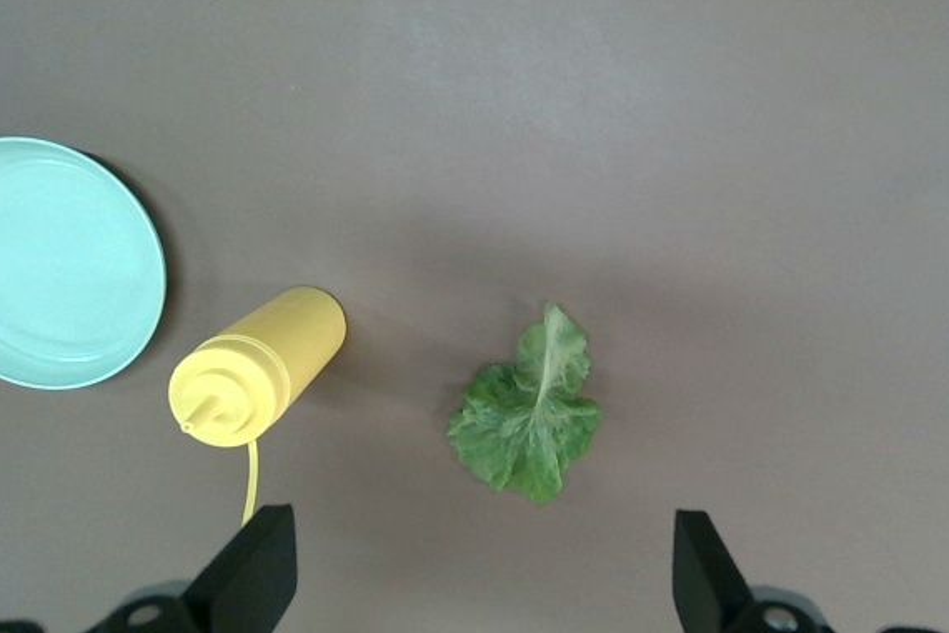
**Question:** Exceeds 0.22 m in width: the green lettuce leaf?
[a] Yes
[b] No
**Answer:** [b]

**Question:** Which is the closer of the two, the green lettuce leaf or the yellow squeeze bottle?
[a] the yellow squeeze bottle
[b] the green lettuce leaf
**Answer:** [a]

